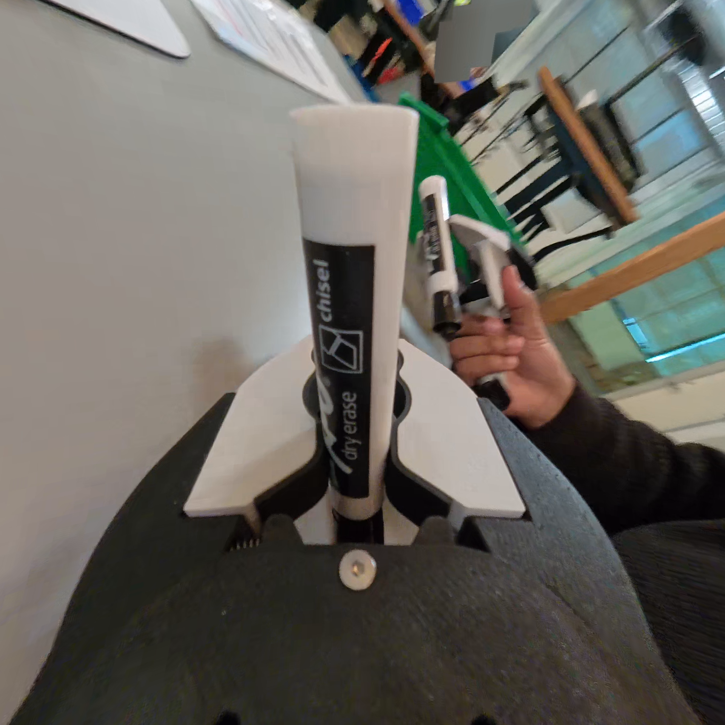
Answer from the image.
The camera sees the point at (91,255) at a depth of 6.3 inches.
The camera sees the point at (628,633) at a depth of 1.8 inches.
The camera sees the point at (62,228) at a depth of 6.1 inches.
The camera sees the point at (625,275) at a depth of 88.6 inches.
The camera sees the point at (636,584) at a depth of 9.3 inches.
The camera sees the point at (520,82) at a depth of 127.4 inches.
